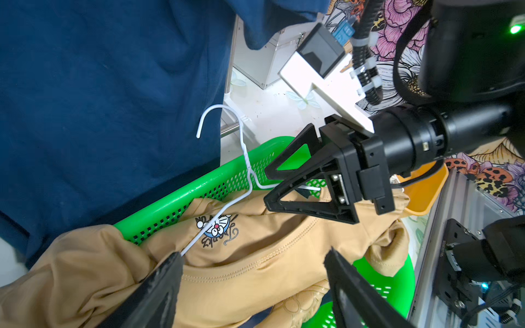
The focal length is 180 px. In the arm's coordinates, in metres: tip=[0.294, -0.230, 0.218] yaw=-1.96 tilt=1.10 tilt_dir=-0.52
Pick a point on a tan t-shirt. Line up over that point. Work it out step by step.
Tan t-shirt: pixel (284, 235)
Where the gripper would land: (230, 279)
Gap right in the picture ≈ 0.062 m
Gap up in the picture ≈ 0.043 m
Picture right, in the arm's axes = (cos(yaw), sin(yaw)) = (cos(-1.96), sin(-1.96)) = (-0.379, -0.925)
Picture up, in the arm's axes = (-sin(yaw), cos(yaw)) = (0.925, -0.379)
Move = gap right · picture right + gap up · picture up = 0.062 · (-0.379, -0.925) + 0.043 · (0.925, -0.379) = (0.016, -0.074) m
Goal = tip + move = (0.294, -0.230) + (0.016, -0.074) = (0.310, -0.304) m
Length of the move = √(0.016² + (-0.074)²) = 0.076 m
Lined up before the move (within 0.02 m)? 0.076 ≥ 0.02, so no
